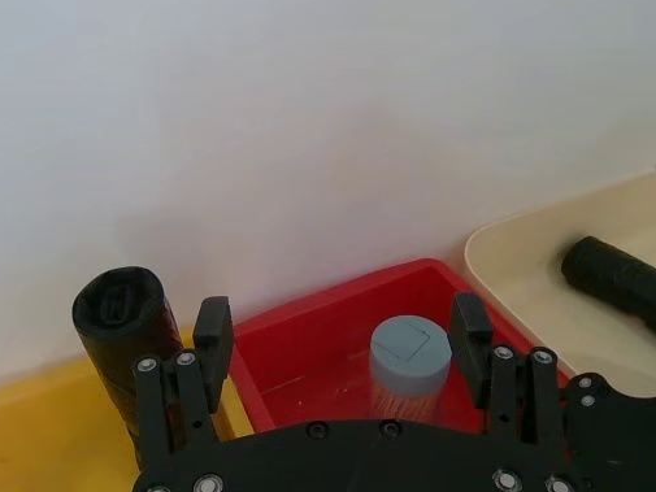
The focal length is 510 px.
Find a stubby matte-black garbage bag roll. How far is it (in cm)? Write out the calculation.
Position in the image: (122, 316)
Endpoints: (99, 373), (178, 336)
Apparent size = sqrt((178 - 99)**2 + (373 - 336)**2) = 87 px
True size ~ 3.9 cm
Depth = focal length * true size / apparent size = 510 * 3.9 / 87 = 22.9 cm
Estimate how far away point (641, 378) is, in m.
0.410
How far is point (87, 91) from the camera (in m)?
0.232
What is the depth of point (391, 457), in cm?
10.9
